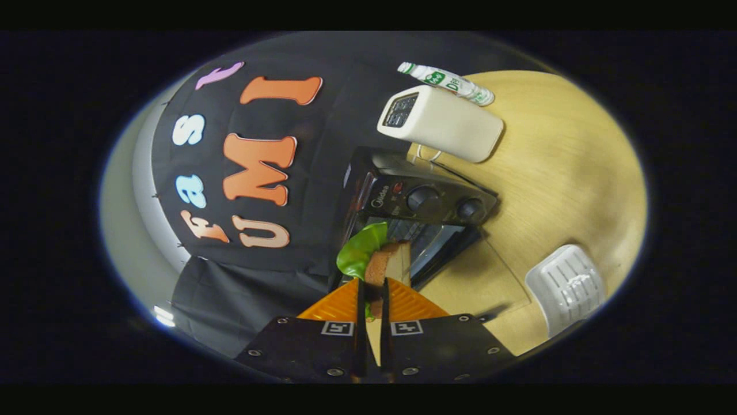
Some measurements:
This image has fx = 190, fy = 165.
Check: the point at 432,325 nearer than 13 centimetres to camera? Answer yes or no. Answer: Yes
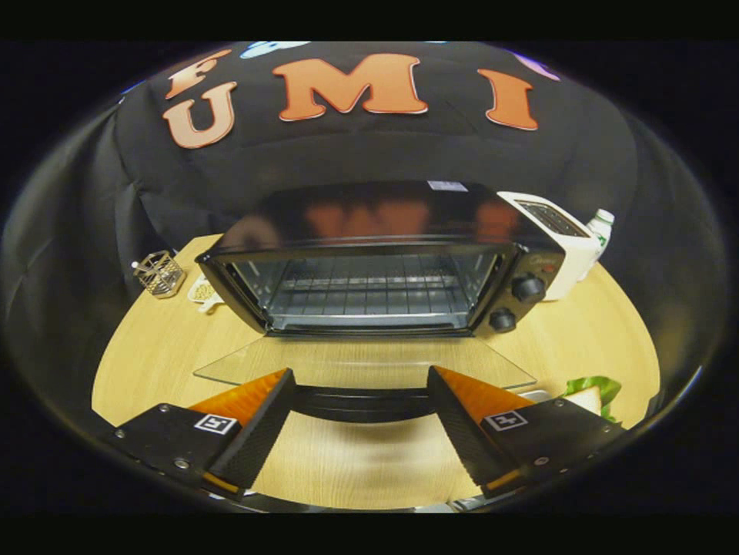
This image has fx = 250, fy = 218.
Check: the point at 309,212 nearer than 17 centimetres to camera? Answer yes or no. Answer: No
